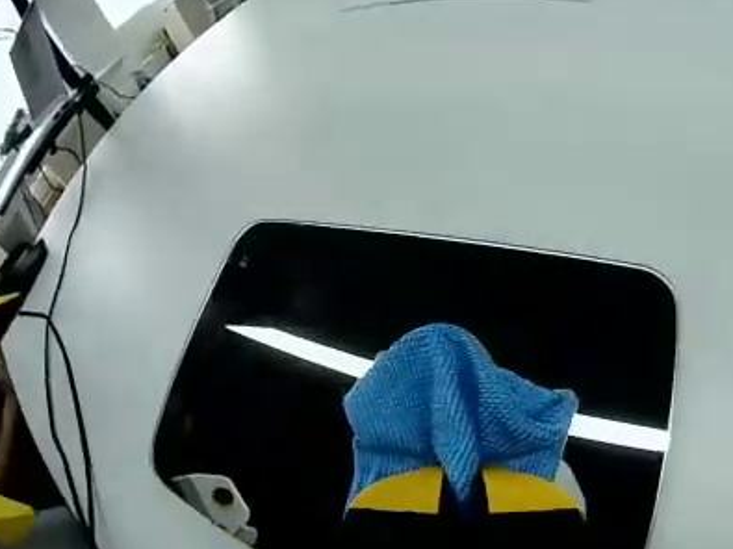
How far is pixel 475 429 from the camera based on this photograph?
0.326 feet

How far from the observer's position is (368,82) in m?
0.28

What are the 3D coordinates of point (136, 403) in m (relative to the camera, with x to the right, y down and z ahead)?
(-0.145, 0.074, 0.201)

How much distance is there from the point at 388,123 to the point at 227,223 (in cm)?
12.3

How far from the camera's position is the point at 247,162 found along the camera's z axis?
275 millimetres

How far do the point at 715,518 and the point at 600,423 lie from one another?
0.07 m

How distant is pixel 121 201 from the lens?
342mm

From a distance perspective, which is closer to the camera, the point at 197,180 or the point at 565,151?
the point at 565,151

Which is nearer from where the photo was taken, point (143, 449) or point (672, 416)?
point (672, 416)

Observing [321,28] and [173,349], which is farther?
[321,28]

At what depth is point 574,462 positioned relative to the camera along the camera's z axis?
0.11 meters

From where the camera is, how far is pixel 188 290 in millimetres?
228

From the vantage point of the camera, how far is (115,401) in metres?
0.21

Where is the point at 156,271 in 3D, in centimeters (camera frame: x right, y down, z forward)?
(-15.2, -0.4, 25.2)

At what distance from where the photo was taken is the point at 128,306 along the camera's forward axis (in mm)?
247

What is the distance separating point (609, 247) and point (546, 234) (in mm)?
30

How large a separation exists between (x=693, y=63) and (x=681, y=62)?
1.1 cm

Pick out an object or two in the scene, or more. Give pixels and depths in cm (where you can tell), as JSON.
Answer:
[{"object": "table", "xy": [568, 86], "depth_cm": 21.1}, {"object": "mirror", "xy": [385, 318]}, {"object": "cloth", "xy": [457, 401], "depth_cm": 10.4}]
